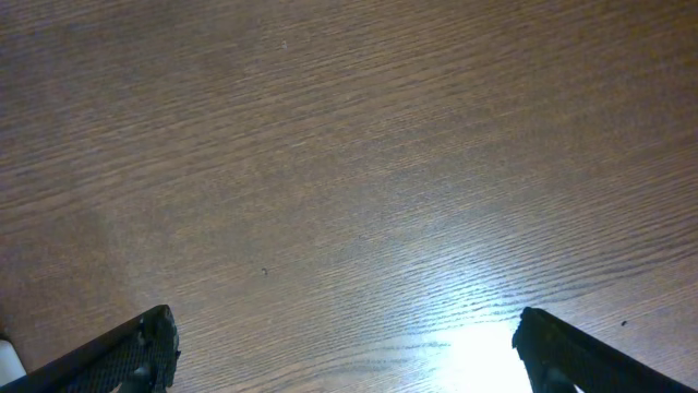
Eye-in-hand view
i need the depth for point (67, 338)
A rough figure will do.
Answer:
0.23 metres
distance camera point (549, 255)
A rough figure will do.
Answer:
0.26 metres
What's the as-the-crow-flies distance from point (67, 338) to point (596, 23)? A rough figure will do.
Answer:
0.41 metres
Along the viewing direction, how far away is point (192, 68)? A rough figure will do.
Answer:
0.21 metres
